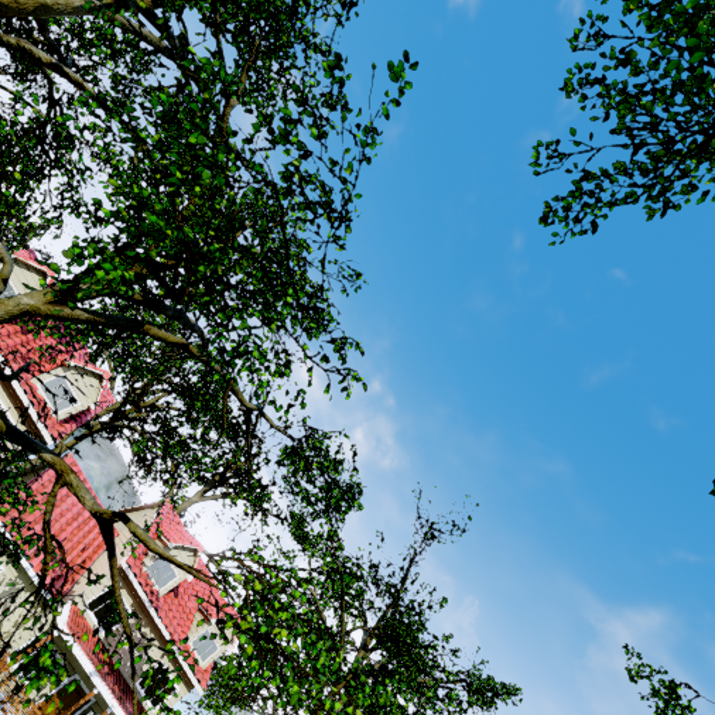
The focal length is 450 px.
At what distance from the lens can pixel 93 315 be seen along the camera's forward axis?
7545 mm

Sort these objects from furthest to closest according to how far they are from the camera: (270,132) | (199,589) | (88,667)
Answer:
(199,589), (88,667), (270,132)

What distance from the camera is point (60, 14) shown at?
19.6 metres

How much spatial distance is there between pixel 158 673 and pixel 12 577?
27.9ft

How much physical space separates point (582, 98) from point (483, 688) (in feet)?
113

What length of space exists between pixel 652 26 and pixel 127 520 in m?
14.3

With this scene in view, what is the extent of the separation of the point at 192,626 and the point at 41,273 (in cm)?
1923

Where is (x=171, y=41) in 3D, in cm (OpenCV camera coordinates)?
(-1019, -1741, 2579)

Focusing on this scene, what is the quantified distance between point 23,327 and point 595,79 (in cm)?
2403

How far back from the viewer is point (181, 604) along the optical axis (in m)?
24.5

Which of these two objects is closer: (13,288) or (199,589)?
(13,288)

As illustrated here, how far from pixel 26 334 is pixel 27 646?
13532mm

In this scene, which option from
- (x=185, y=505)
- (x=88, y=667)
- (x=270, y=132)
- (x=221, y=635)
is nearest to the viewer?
(x=221, y=635)

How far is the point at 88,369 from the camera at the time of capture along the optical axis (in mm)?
21536

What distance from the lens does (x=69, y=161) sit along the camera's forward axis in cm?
2345

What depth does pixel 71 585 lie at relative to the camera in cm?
2177

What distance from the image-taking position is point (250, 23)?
67.2ft

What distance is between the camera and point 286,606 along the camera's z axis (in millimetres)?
5830

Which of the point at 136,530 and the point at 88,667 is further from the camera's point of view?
the point at 88,667

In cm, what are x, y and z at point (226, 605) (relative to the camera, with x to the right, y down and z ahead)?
(-174, 334, 612)

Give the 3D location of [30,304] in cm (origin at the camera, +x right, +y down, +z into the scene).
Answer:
(-480, -77, 692)

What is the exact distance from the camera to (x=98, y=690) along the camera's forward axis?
1980 centimetres

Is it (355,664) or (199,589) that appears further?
(199,589)
